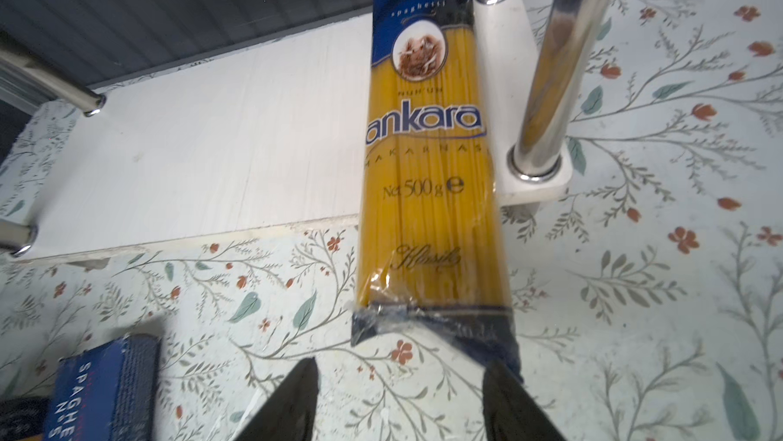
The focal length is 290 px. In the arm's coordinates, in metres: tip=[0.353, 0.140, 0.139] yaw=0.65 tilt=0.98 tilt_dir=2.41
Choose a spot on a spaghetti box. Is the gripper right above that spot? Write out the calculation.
Spaghetti box: pixel (99, 419)
Where the gripper would land: (444, 374)
Error right in the picture ≈ -0.258 m
Error up in the picture ≈ -0.027 m
Picture right, in the arm's axes = (cos(yaw), sin(yaw)) = (cos(0.65), sin(0.65)) = (0.796, 0.605)
Picture up, in the arm's axes = (-sin(yaw), cos(yaw)) = (-0.605, 0.796)
Move = error right × picture right + error up × picture up = -0.258 × (0.796, 0.605) + (-0.027) × (-0.605, 0.796) = (-0.189, -0.178) m
Target = tip + move = (0.353, 0.140) + (-0.189, -0.178) = (0.164, -0.038) m
Length of the move = √((-0.189)² + (-0.178)²) = 0.260 m
Lined up (within 0.02 m)? 0.260 ≥ 0.02, so no
